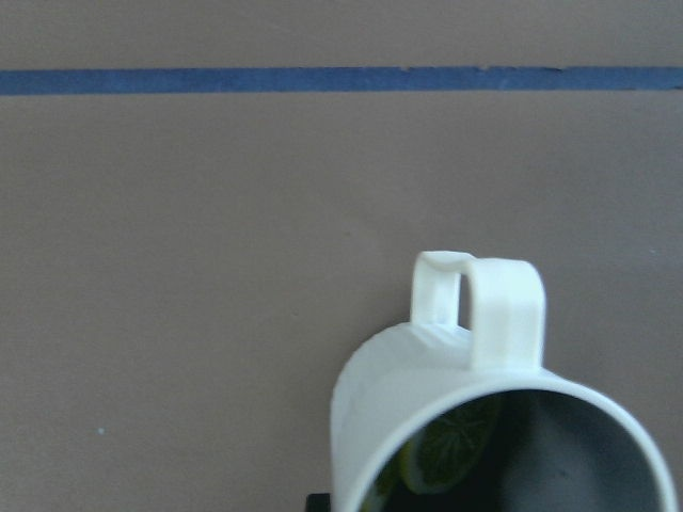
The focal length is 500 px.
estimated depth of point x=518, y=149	208 millimeters
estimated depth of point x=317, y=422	209 millimeters
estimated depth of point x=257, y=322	204 millimeters
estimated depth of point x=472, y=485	193 millimeters
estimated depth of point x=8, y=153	194 millimeters
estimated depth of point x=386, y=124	204 millimeters
